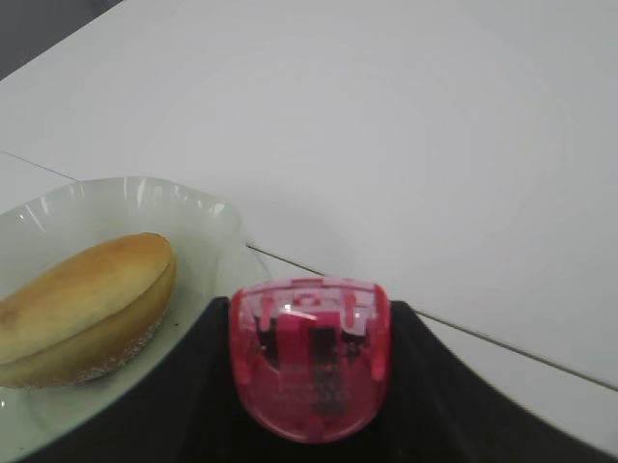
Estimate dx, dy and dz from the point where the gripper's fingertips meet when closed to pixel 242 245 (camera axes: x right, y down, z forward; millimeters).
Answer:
(-41, -5, 172)

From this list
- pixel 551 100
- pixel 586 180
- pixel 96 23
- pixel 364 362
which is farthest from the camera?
pixel 96 23

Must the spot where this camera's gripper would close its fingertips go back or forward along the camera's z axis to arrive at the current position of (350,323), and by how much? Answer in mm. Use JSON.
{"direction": "back", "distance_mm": 19}

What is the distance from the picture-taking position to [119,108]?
1.615 ft

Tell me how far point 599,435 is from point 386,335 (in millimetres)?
201

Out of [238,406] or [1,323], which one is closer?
[238,406]

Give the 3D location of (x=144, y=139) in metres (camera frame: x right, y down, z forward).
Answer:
(-0.158, -0.070, 0.450)

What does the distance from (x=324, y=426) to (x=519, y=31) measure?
499 millimetres

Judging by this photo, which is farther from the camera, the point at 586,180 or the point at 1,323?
the point at 586,180

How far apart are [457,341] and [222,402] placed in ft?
0.699

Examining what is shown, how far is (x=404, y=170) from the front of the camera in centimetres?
37.7

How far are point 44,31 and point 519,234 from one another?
1.119 m

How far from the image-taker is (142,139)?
45.0 centimetres

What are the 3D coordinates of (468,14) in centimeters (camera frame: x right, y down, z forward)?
(17.4, -22.0, 52.9)

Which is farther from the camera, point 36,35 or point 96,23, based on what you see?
point 36,35

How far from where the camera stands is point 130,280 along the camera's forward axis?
0.876 feet

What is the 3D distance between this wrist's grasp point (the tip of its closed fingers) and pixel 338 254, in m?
0.210

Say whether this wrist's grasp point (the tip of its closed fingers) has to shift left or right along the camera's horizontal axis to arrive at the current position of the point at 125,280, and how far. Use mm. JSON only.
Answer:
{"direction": "left", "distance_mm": 103}

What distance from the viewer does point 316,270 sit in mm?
324

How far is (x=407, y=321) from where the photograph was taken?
103 mm

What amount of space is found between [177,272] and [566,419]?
244 mm

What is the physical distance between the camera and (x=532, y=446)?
0.202 ft

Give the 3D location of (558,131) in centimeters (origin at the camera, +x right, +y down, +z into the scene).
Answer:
(19.9, -6.5, 38.4)

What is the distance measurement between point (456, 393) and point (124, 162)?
1.340ft

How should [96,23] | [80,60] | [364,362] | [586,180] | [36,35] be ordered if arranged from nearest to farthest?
[364,362] < [586,180] < [80,60] < [96,23] < [36,35]

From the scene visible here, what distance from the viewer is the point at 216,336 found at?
0.096 metres

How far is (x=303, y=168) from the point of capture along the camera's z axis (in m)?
0.394
